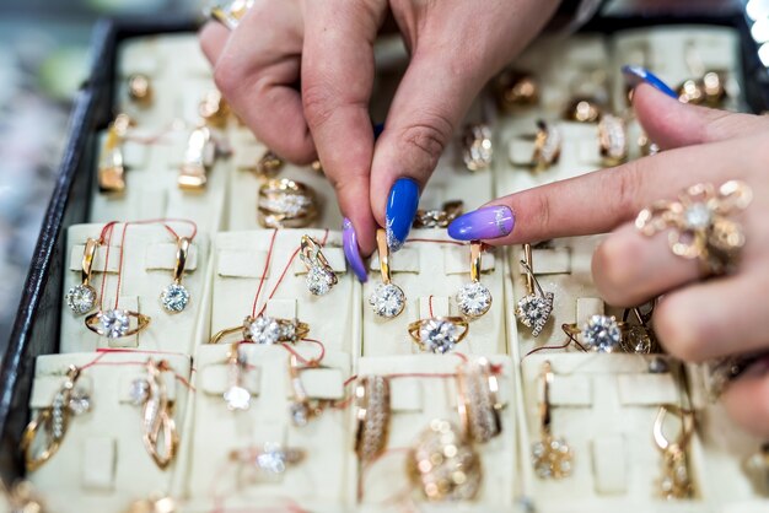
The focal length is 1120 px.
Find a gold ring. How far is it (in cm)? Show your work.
Pixel: (702, 225)
Opposite edges: (635, 221), (741, 226)
Size in the image = sqrt((741 - 635)^2 + (226 - 221)^2) = 106 px
Physical size: about 2.2 cm
Depth = focal length * physical size / size in the image = 1120 * 2.2 / 106 = 23.2 cm
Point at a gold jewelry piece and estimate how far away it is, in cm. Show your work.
Pixel: (548, 444)
Opposite edges: (543, 363), (553, 478)
Size in the image = sqrt((553 - 543)^2 + (478 - 363)^2) = 115 px
Physical size: about 2.6 cm
Depth = focal length * physical size / size in the image = 1120 * 2.6 / 115 = 25.3 cm
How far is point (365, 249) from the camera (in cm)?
27.5
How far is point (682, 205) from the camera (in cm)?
24.0
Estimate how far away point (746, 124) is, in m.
0.258
